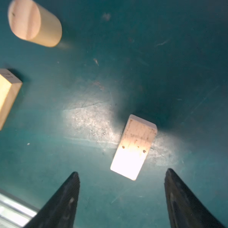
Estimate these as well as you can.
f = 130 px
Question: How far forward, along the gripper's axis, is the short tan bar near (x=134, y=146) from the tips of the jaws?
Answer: 0.035 meters.

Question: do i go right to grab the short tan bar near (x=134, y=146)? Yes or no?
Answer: Yes.

